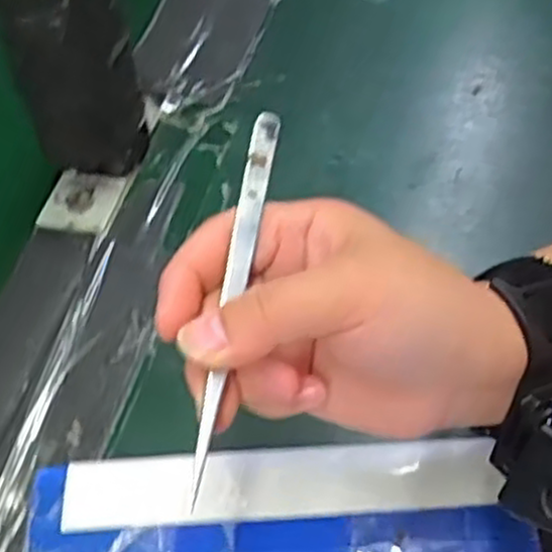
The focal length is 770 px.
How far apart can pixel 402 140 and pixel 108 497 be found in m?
0.28

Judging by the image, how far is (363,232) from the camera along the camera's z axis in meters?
0.25

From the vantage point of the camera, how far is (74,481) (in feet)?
1.06

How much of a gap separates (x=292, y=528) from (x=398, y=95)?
30.4 cm

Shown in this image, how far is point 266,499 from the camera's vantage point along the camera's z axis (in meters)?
0.31

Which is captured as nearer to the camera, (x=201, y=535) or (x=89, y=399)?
(x=201, y=535)

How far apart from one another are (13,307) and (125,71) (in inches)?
5.34

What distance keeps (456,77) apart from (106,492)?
0.34 metres

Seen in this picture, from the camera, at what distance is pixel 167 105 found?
1.640 feet

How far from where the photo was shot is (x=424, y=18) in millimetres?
561

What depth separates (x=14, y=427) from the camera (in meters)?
0.35

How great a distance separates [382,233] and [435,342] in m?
0.04

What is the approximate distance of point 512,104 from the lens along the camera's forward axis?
48.5cm

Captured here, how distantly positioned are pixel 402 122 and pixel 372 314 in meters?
0.28

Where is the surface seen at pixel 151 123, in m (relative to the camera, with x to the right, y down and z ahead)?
(-0.075, -0.089, 0.483)

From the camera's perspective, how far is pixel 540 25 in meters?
0.57

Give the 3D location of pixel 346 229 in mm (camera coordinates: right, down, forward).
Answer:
(22, -14, 249)

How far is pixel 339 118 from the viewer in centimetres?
48.6

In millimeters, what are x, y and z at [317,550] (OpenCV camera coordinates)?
(17, 110, 296)
